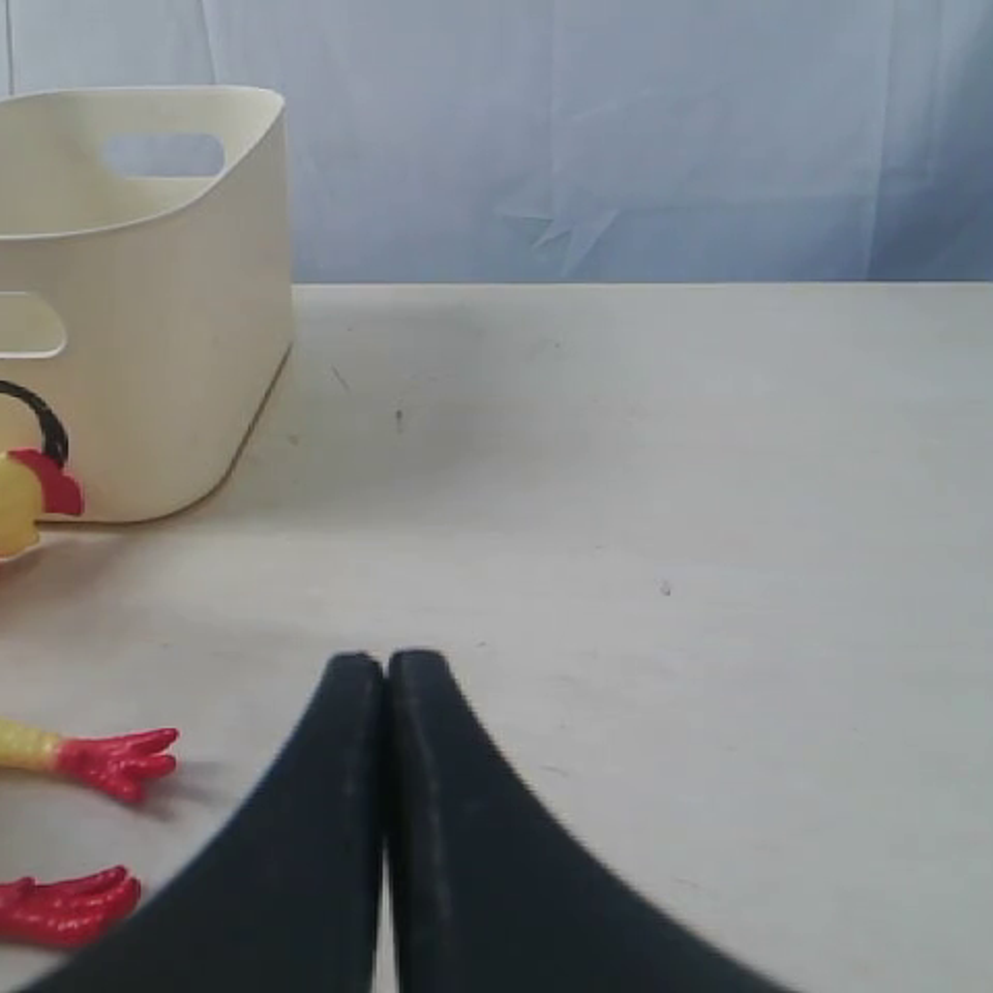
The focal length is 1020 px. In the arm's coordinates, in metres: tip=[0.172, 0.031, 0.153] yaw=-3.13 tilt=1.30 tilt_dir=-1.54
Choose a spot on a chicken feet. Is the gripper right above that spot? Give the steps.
Chicken feet: pixel (116, 762)
Going straight down, the gripper lands: below the picture
Gap right in the picture ≈ -0.092 m
Gap up in the picture ≈ 0.133 m
Picture right, in the arm's axes = (cos(yaw), sin(yaw)) = (cos(-3.13), sin(-3.13)) = (-1.000, -0.012)
Picture up, in the arm's axes = (-sin(yaw), cos(yaw)) = (0.012, -1.000)
Move = gap right × picture right + gap up × picture up = -0.092 × (-1.000, -0.012) + 0.133 × (0.012, -1.000) = (0.094, -0.132) m
Target = tip + move = (0.172, 0.031) + (0.094, -0.132) = (0.266, -0.101) m
Length of the move = √(0.094² + (-0.132)²) = 0.162 m
Lined up (within 0.02 m)? 0.162 ≥ 0.02, so no
